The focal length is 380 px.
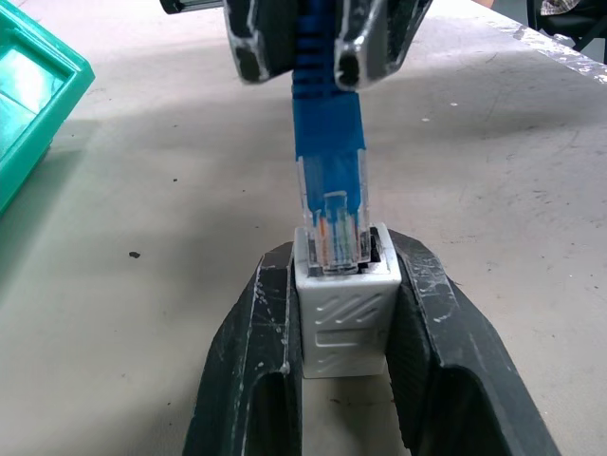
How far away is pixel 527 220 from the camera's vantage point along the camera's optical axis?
0.401ft

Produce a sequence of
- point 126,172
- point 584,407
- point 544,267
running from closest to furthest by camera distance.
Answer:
point 584,407 < point 544,267 < point 126,172

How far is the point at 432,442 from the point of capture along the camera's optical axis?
0.208 ft

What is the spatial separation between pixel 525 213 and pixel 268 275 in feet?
0.321

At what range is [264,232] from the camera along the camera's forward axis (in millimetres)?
125

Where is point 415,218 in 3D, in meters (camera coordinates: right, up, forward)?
(0.038, 0.004, 0.126)

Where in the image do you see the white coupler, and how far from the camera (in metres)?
(343, 307), 0.073 metres

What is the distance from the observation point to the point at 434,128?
167 millimetres

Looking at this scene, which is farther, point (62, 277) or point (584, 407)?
point (62, 277)

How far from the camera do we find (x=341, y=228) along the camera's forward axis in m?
0.067

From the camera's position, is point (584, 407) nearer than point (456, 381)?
No

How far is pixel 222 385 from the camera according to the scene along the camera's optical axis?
0.058m

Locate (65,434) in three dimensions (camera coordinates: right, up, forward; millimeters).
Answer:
(-54, -47, 84)

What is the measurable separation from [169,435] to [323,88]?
80mm

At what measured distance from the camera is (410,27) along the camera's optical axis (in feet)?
0.213

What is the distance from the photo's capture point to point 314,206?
66 millimetres

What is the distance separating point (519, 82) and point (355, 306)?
0.629 feet
